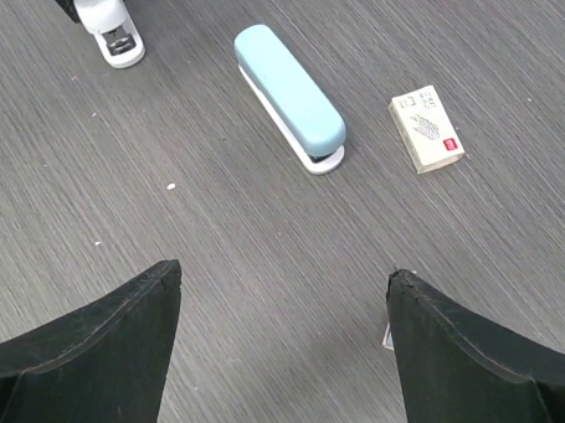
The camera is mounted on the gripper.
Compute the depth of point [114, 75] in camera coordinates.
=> It's 36.0 cm away.
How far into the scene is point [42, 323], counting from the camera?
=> 31.7 cm from the camera.
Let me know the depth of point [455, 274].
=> I'd estimate 31.5 cm.
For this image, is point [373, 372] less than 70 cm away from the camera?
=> yes
